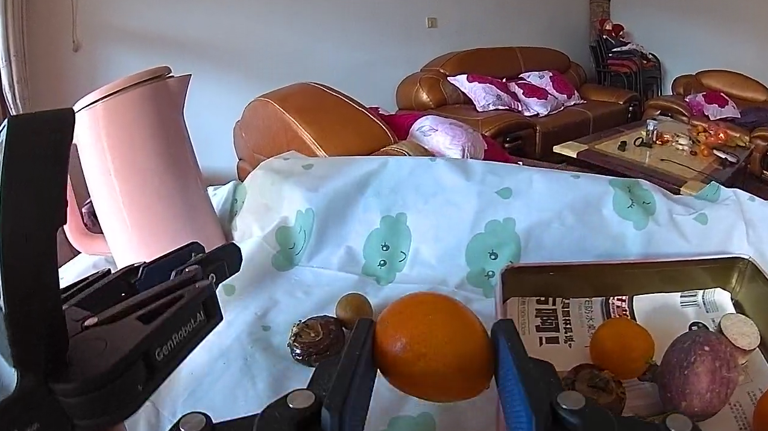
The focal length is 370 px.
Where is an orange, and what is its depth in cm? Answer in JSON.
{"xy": [433, 347], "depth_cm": 10.0}
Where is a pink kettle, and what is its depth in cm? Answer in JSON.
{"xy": [138, 159], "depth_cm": 25.5}
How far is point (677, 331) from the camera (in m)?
0.21
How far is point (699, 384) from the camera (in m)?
0.13
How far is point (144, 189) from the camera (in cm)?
26.8
